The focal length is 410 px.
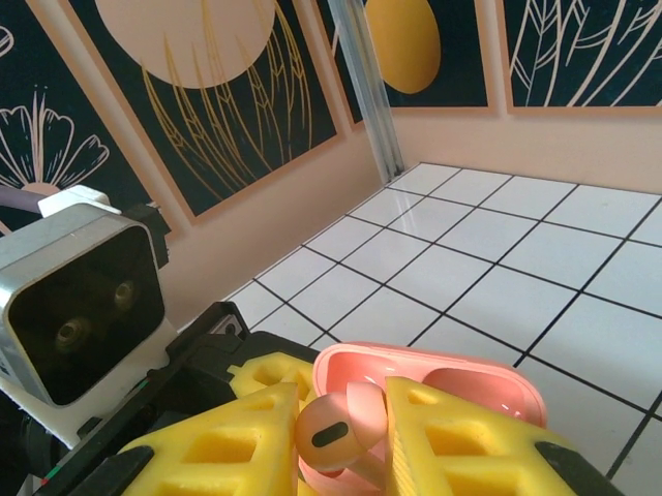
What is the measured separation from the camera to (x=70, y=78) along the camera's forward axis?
20.46 inches

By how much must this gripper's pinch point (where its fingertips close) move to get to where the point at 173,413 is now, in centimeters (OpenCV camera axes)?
(-5.4, 1.9, 4.2)

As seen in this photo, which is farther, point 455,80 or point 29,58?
point 455,80

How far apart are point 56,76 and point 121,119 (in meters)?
0.085

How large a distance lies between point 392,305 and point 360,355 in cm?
39.5

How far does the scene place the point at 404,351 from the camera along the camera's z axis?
10.7 cm

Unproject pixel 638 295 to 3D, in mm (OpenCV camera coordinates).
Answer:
(300, 42, 394)

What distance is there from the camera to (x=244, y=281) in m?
0.730

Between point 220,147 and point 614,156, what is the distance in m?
0.558

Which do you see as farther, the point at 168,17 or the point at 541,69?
the point at 168,17

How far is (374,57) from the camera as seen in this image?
0.739 meters

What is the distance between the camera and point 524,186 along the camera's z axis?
614 mm

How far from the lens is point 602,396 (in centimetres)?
32.9

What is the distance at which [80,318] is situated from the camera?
0.104 metres

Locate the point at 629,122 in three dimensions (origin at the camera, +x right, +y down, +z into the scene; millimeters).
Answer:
(357, -155, 483)

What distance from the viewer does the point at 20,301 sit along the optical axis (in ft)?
0.287

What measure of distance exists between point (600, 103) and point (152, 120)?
0.595m

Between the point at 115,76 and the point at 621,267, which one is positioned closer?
the point at 621,267

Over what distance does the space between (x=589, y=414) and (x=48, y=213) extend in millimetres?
379

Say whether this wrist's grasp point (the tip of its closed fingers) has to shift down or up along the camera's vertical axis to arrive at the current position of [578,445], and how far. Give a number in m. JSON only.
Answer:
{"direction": "down", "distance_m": 0.112}

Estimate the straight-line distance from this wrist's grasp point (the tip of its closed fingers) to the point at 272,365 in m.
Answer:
0.050

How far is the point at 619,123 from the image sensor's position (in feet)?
1.609

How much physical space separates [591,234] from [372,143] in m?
0.451

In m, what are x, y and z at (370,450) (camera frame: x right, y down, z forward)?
(0.009, 0.044, 0.091)

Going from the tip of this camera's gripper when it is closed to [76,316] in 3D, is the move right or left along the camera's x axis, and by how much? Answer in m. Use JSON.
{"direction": "left", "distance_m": 0.066}

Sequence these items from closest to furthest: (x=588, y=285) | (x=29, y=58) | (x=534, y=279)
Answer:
(x=588, y=285), (x=534, y=279), (x=29, y=58)

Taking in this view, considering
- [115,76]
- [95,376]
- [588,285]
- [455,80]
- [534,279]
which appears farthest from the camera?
[455,80]
